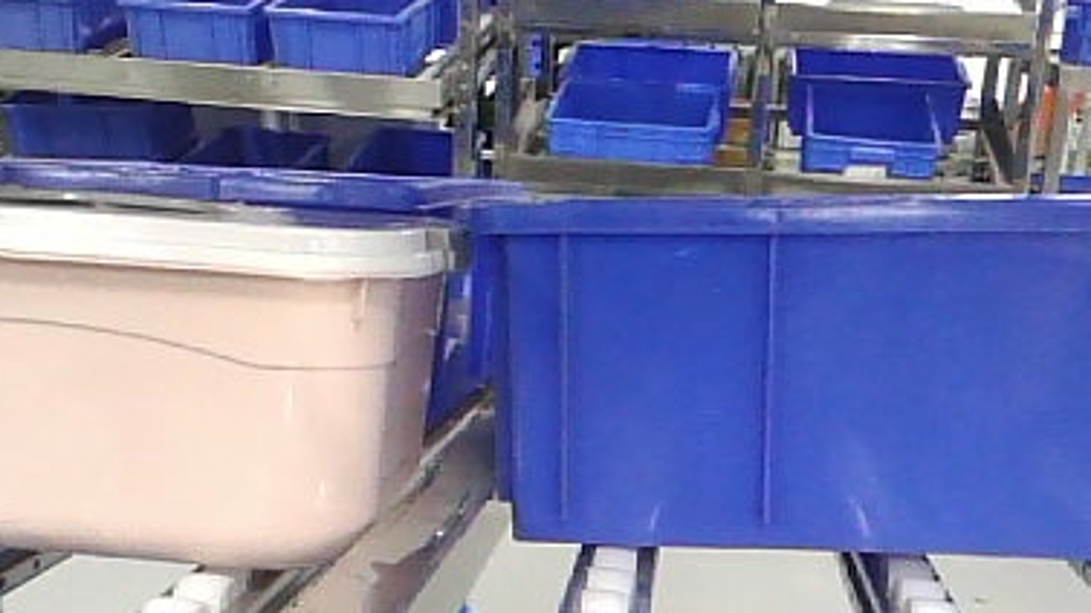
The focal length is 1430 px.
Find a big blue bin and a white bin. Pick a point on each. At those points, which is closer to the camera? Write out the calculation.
Big blue bin: pixel (953, 371), depth ~ 67.1 cm
White bin: pixel (88, 371), depth ~ 59.7 cm
Comparison: 59.7 < 67.1
Closer: white bin
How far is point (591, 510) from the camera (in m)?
0.713
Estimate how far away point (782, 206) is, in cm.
65.1
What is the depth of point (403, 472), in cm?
67.3
